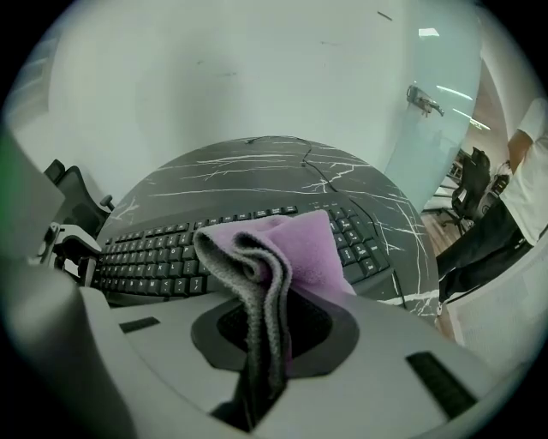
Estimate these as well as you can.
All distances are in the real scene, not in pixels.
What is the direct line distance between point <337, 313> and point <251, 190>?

Roughly 22.8 centimeters

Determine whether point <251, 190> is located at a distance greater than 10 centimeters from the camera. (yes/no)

Yes

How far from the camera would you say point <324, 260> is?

Roughly 8.9 centimeters

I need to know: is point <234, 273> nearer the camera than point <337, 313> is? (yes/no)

No

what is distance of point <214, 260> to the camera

Roughly 8.0 centimeters

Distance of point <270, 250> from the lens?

Roughly 8.0 centimeters

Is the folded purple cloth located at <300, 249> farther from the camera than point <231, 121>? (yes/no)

No

